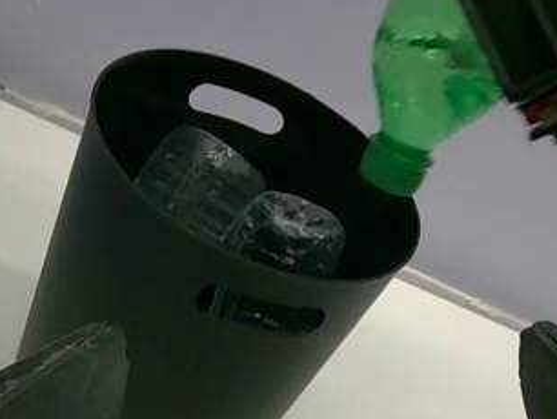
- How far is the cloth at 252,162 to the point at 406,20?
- Cloth not found
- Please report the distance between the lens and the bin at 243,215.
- 0.409 metres
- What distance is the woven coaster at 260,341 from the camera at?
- No woven coaster in this image
